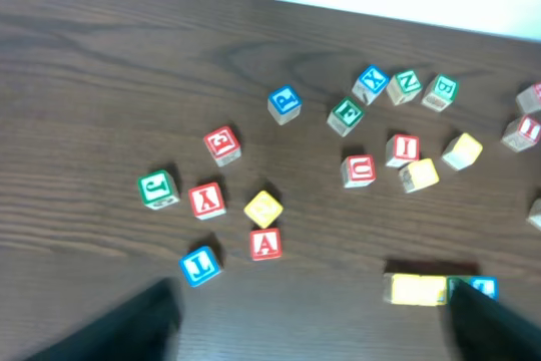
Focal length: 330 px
Tell me the width of the blue-lettered cube at column 198, row 264 in the real world. Roughly is fine.
Answer: My estimate is 34 millimetres.
Quick check: width of the yellow cube at column 262, row 210? Roughly is fine.
Answer: It measures about 31 millimetres.
What depth would a depth sensor at the camera report for the blue-lettered cube at column 198, row 264? Roughly is fine.
Answer: 324 millimetres.
How far would I have to move to get from the blue-lettered cube at column 198, row 264 to the yellow cube at column 262, row 210 in a straight line? Roughly is fine.
Answer: Estimated: 83 millimetres.
